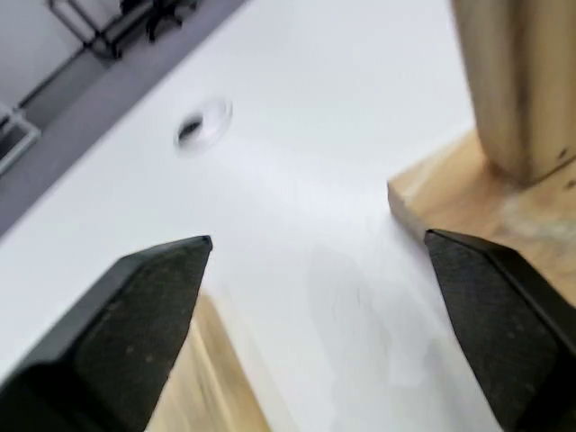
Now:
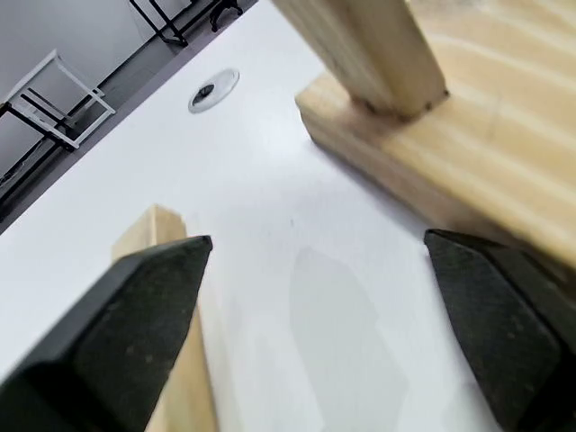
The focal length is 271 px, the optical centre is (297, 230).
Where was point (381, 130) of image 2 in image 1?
moved
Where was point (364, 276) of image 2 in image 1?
hidden
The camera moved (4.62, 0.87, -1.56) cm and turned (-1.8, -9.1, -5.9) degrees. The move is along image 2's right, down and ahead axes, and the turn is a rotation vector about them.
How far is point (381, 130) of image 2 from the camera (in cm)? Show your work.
In image 1: it moved, so can't triangulate
Estimated depth: about 10.8 cm
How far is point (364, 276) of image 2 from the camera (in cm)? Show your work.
In image 1: hidden, so can't triangulate
Estimated depth: about 11.2 cm
